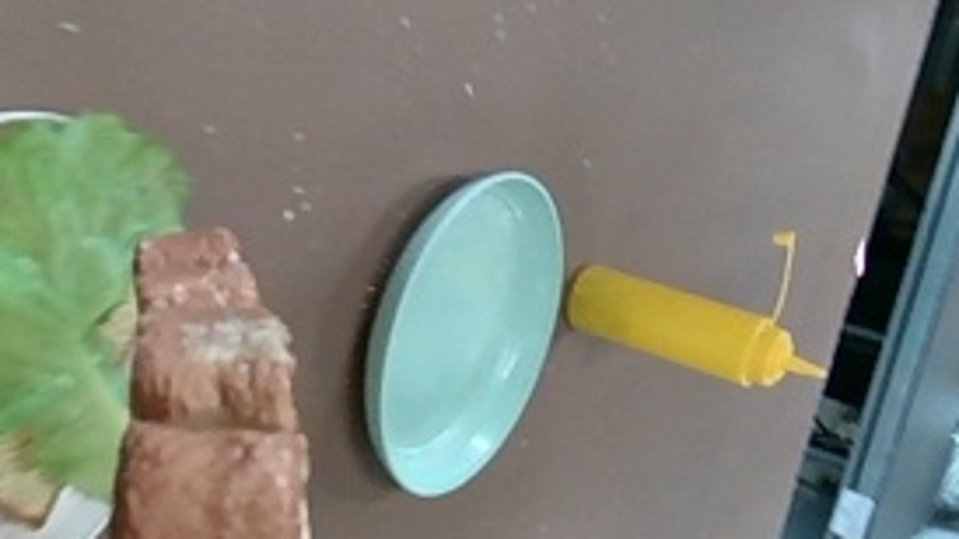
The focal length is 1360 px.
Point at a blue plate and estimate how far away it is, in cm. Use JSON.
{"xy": [470, 306], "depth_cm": 82.7}
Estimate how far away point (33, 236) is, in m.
0.465
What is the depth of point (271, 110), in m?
0.625
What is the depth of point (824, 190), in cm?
139.2
